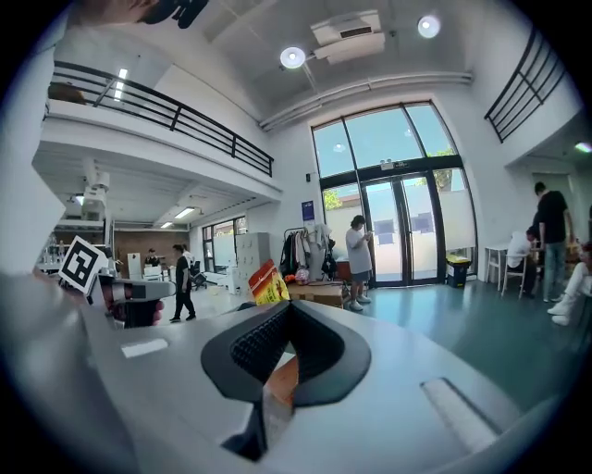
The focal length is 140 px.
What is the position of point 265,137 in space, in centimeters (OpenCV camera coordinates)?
(-82.6, -288.0, 373.5)

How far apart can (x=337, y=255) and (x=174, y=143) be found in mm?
3548

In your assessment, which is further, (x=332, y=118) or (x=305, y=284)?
(x=332, y=118)

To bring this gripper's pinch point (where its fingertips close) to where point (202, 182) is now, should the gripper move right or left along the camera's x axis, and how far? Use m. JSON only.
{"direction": "left", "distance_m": 1.594}

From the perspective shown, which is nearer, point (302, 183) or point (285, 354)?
point (285, 354)

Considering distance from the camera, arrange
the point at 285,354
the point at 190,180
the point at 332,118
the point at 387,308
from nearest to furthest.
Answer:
the point at 285,354, the point at 387,308, the point at 190,180, the point at 332,118

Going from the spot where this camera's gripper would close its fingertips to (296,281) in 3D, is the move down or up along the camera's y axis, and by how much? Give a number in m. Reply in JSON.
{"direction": "down", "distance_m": 0.796}

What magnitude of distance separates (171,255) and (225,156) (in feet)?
18.093

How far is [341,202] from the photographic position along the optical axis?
313.6 cm

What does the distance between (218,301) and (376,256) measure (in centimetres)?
401.3

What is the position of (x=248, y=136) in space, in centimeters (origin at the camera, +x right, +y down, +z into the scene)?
(-113.9, -244.0, 306.9)

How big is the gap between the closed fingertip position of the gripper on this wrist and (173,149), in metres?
2.344

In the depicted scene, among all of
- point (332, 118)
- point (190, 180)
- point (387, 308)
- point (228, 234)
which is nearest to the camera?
point (387, 308)

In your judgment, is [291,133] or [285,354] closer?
[285,354]

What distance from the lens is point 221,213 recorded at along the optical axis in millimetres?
4743

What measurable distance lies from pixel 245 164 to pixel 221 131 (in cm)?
91.9

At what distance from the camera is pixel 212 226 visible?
544.4 centimetres

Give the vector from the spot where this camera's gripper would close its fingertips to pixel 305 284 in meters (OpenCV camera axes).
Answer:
(0.218, 0.831, 2.184)

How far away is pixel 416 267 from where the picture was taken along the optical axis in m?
2.320

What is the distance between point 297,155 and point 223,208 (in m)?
3.076

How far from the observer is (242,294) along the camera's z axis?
3.649 m

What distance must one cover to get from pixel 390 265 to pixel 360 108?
3877 millimetres

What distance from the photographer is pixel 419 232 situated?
2.314m

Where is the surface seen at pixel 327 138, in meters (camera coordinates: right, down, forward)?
(0.923, -2.510, 3.272)

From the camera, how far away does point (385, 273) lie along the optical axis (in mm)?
2668

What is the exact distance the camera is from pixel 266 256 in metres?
3.611

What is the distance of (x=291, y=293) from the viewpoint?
1.957m
